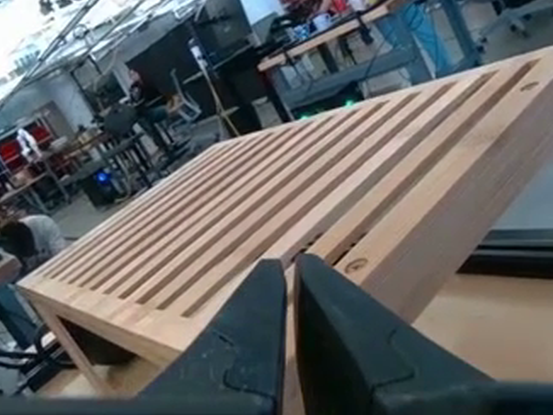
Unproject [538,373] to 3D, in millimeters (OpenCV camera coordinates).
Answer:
(153, 97, 339)

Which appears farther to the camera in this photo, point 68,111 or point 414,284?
point 68,111

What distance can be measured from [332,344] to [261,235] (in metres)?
0.192

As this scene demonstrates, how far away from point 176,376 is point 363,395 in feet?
0.072

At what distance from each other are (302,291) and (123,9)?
16.694ft

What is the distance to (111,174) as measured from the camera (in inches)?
172.52

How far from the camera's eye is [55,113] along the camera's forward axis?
4.618 m

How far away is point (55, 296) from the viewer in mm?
369

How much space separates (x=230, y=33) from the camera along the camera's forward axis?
357.4 centimetres

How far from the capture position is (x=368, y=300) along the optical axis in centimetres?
8.6

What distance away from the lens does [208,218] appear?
348 millimetres

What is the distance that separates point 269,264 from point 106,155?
4532mm

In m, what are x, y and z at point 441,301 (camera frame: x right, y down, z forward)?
(0.129, 0.074, 0.449)

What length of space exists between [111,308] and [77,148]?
4.477 m

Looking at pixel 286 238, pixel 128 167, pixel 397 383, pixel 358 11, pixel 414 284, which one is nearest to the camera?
pixel 397 383

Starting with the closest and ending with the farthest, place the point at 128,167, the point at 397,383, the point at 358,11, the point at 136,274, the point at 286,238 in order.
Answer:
the point at 397,383 → the point at 286,238 → the point at 136,274 → the point at 358,11 → the point at 128,167

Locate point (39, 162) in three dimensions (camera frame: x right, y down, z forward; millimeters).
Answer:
(-1935, -367, 4373)

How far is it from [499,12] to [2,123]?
3.930 metres

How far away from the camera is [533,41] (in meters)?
3.515

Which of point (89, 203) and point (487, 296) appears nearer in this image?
point (487, 296)

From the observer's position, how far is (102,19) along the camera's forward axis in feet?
15.268

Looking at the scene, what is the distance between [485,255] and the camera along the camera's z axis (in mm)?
447

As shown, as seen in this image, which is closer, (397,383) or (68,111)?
(397,383)
